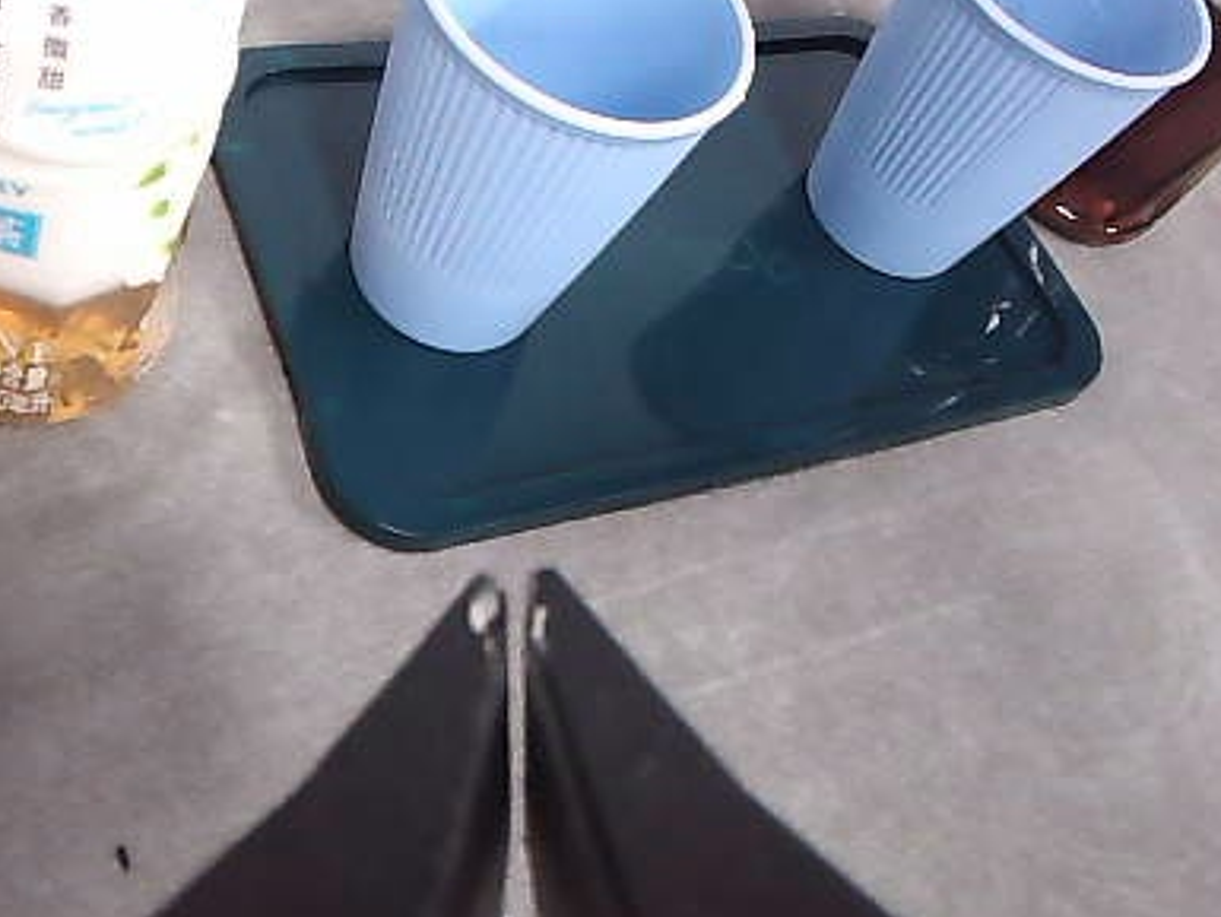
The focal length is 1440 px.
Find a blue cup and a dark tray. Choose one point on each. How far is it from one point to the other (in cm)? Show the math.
Blue cup: at (943, 125), depth ≈ 41.3 cm
Dark tray: at (724, 350), depth ≈ 42.3 cm
Gap across the image ≈ 8.9 cm
Depth gap = 42.3 − 41.3 = 1.0 cm
Straight-line distance = √(gap across the image² + depth gap²) = √(8.9² + 1.0²) = 9.0 cm
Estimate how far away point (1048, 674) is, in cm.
39.9
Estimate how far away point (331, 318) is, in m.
0.382
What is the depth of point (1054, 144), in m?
0.405
